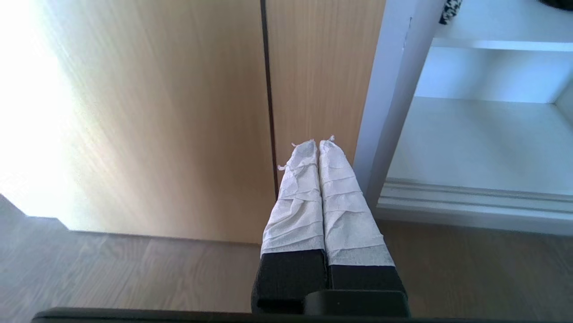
[request] distance camera the point at (506,120)
1) 238.7 cm
2) 113.2 cm
[reply] 2)
[request] Find the distance between the point at (277,109) and the point at (493,300).
1) 74.7 cm
2) 134.1 cm
[reply] 1)
[request] Where along the depth axis is the point at (84,146), counting from the camera?
1) 126.8 cm
2) 61.0 cm
3) 29.4 cm
[reply] 2)
[request] Tell me how far into the scene the point at (205,269) sits, measured from the camera.
1) 350.8 cm
2) 82.1 cm
3) 169.7 cm
[reply] 2)
[request] Checking: how far is the point at (32,275) from the point at (205,269)?
1) 29.9 cm
2) 50.6 cm
[reply] 2)
[request] What is the depth value of the point at (32,275)?
1) 43.8 cm
2) 11.9 cm
3) 84.2 cm
4) 22.8 cm
[reply] 3)
